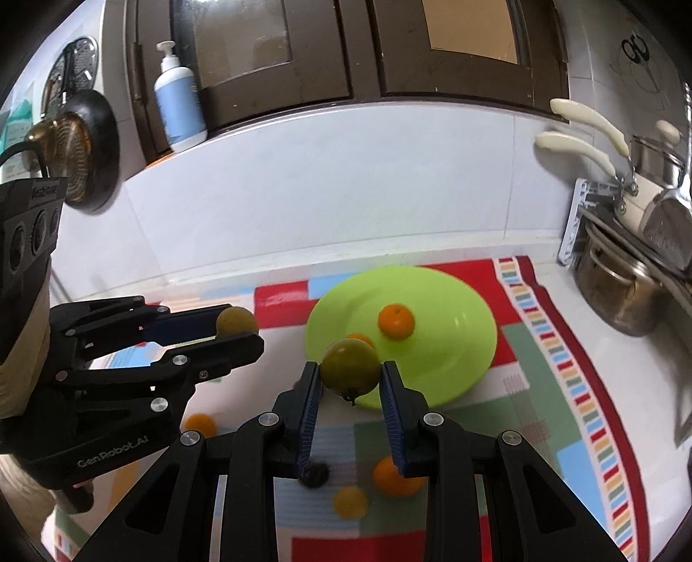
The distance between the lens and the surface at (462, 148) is 0.28m.
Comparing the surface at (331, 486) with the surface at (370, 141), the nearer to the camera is the surface at (331, 486).
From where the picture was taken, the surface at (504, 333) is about 0.28m away.
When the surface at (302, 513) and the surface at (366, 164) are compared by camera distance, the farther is the surface at (366, 164).
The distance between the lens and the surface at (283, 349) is 0.31m.
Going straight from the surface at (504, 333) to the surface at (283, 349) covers 0.27m.
